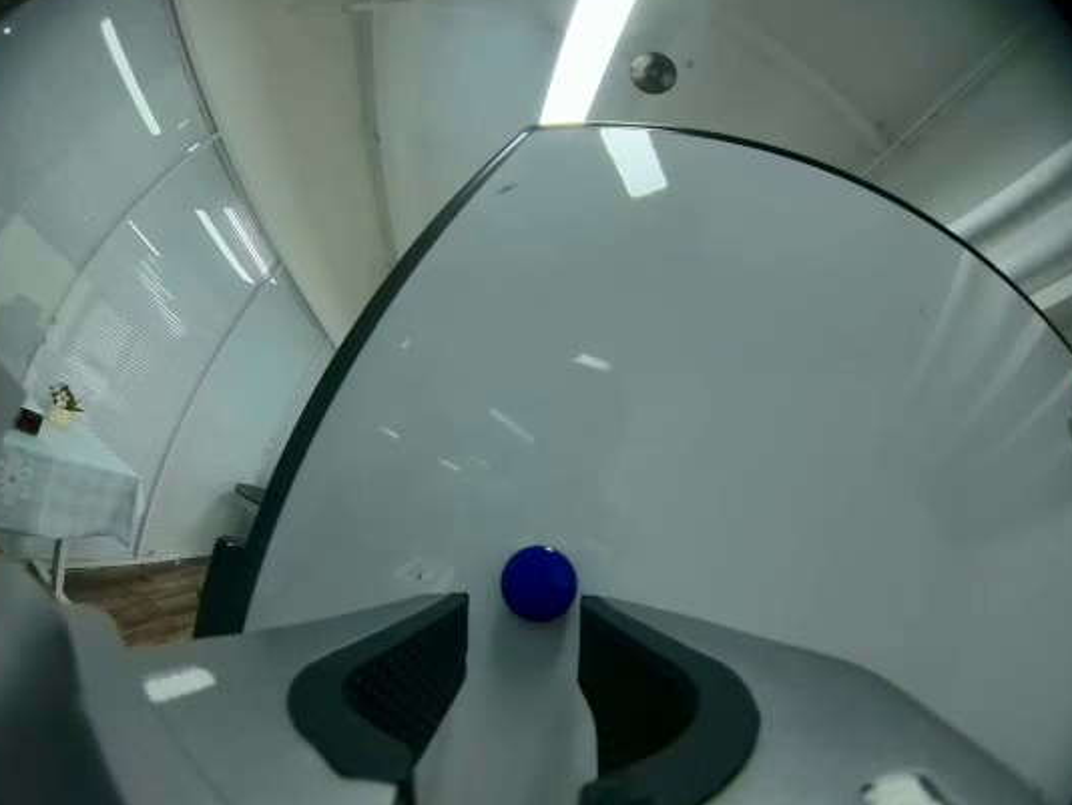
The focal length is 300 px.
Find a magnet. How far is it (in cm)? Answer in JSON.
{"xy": [539, 583], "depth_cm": 11.1}
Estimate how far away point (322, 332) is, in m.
2.521
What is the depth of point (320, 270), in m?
2.113
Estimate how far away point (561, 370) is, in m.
0.149
